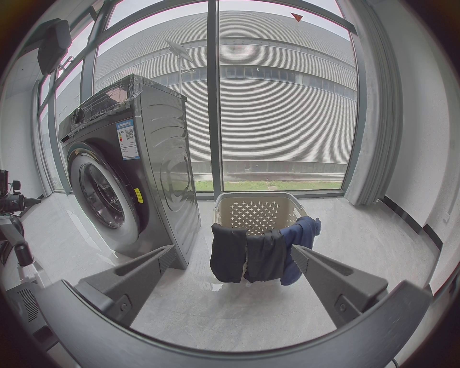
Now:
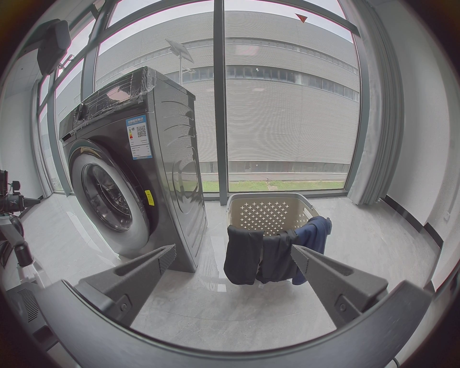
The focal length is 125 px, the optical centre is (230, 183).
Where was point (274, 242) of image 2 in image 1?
[258, 241]
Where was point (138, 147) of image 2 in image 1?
[127, 148]
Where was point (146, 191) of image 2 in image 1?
[135, 189]
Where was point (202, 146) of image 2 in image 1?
[199, 146]
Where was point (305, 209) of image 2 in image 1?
[294, 209]
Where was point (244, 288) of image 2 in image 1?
[232, 286]
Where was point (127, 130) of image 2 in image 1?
[117, 133]
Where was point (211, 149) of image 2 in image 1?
[208, 149]
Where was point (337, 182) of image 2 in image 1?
[336, 183]
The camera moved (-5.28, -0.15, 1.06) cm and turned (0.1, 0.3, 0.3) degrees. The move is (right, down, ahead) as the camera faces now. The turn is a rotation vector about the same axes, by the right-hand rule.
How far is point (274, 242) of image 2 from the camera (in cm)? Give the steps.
Match in image 1: (258, 241)
Lens distortion: too large to triangulate
Depth by eye ≈ 38.1 cm
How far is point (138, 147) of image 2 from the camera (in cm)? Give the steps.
Match in image 1: (127, 148)
Lens distortion: too large to triangulate
Depth by eye ≈ 27.1 cm
